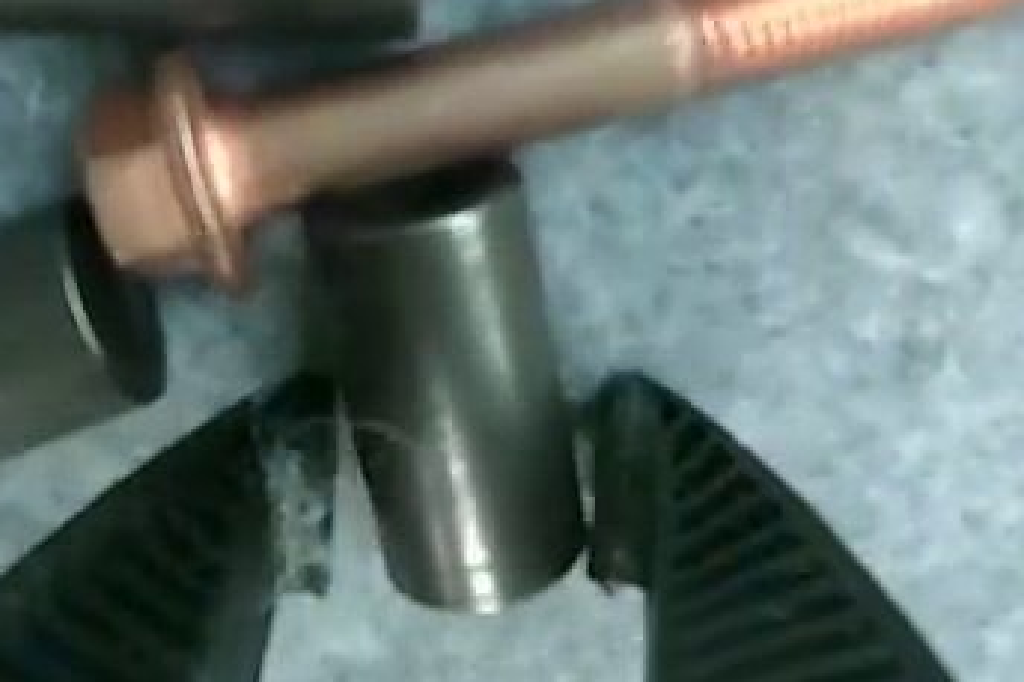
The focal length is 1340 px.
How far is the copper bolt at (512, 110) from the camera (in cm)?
10.3
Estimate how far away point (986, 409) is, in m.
0.12
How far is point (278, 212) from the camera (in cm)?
10.4
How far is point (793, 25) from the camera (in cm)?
10.3
